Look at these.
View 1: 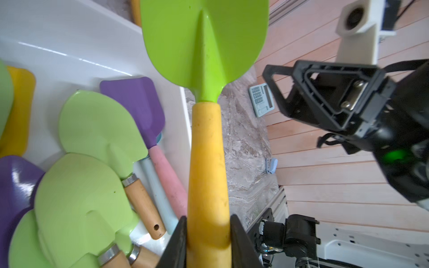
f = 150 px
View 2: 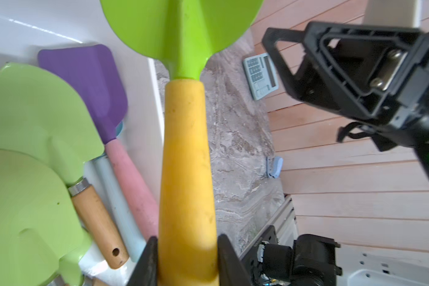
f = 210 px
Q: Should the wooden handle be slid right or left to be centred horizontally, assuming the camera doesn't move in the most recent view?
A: right
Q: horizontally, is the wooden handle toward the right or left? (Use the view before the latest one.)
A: left
